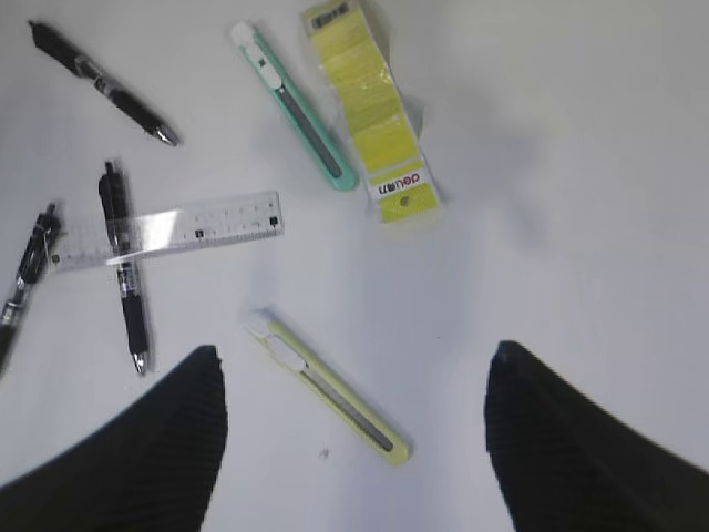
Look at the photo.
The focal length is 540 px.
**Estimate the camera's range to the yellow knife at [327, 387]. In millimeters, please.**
332 millimeters

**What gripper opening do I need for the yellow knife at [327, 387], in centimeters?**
1.6 centimeters

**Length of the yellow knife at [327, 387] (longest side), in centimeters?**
12.8 centimeters

